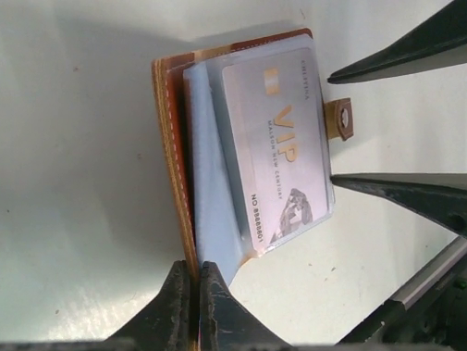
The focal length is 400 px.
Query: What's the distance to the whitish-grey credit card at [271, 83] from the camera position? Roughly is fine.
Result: Roughly 0.18 m
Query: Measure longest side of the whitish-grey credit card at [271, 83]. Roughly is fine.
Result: Roughly 0.09 m
